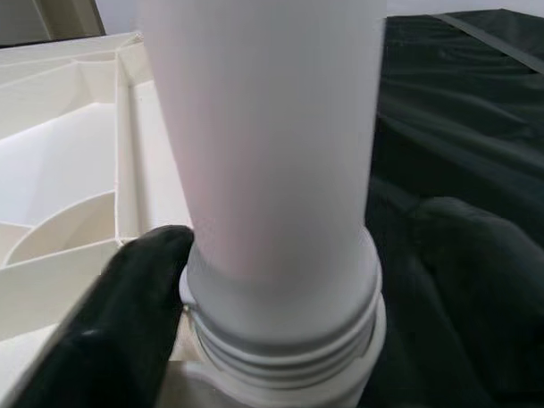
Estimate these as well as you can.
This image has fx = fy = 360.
Prompt: Let me know the depth of the point at x=489, y=223. Give it in centimeters. A rough figure will do.
Response: About 7 centimeters

Prompt: Let me know the depth of the point at x=164, y=335. Give it in centimeters. A rough figure will do.
Response: About 7 centimeters

Prompt: Let me know the depth of the point at x=440, y=237. Give it in centimeters. A rough figure will do.
Response: About 8 centimeters

Prompt: Let me know the depth of the point at x=359, y=379. Give it in centimeters. A rough figure will do.
Response: About 7 centimeters

Prompt: Let me know the depth of the point at x=512, y=245. Give it in centimeters. A rough figure will do.
Response: About 7 centimeters

Prompt: Let me know the depth of the point at x=203, y=163. Give it in centimeters. A rough figure will do.
Response: About 6 centimeters

Prompt: the depth at the point at x=166, y=309? Give it in centimeters. A rough figure will do.
Response: About 7 centimeters

